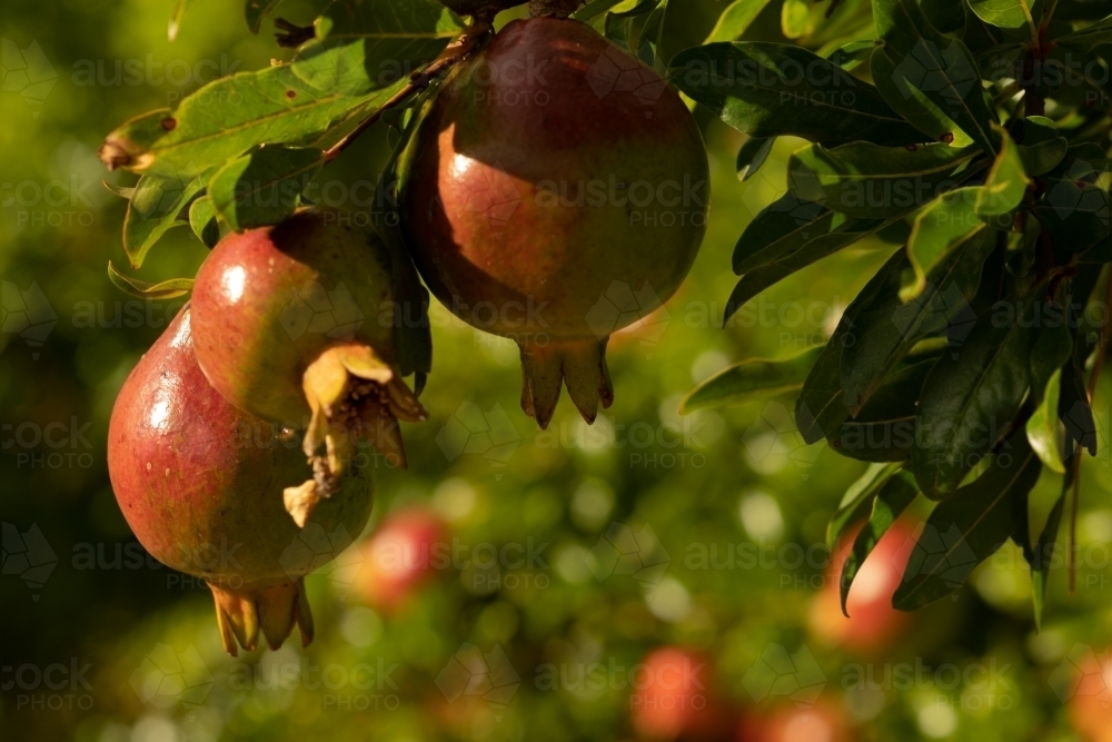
> Which is the far one, the blurred red fruit at 865,595 or the green leaf at 786,95?
the blurred red fruit
> What depth does the camera see the thin twig at 417,83 at (inches)? Roughly is fine.
20 inches
> Depth estimate for the spot at 627,415, please. [inches] Roughly is fine.
40 inches
